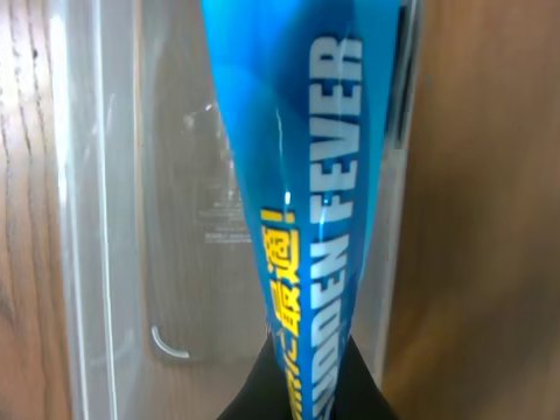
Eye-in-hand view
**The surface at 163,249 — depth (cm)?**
That's 24.8 centimeters.

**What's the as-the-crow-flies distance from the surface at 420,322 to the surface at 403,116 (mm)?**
Close to 163 millimeters.

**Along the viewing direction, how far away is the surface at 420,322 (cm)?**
Roughly 29.5 centimeters from the viewpoint.

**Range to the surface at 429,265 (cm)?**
It's about 28.6 centimeters away.

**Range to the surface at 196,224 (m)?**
Maybe 0.248 meters.

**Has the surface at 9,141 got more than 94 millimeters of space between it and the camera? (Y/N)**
Y

